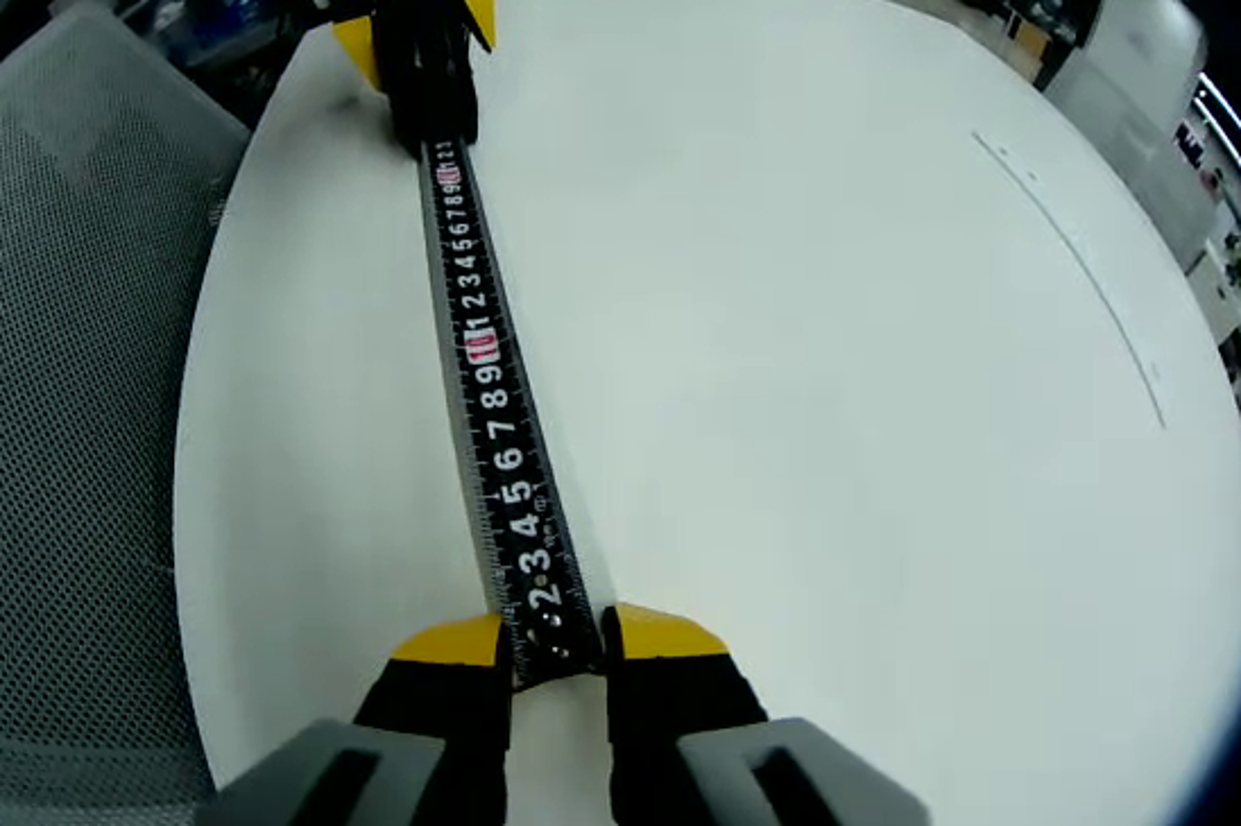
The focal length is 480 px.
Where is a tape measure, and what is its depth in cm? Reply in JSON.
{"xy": [512, 496], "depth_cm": 13.2}
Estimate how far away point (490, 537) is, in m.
0.13
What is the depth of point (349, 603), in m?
0.13
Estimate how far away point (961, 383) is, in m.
0.16
